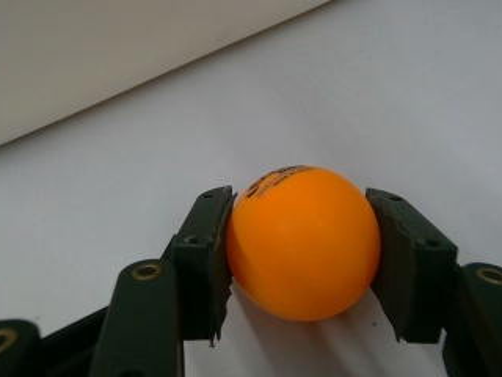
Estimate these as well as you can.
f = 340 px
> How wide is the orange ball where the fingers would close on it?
3.4 cm
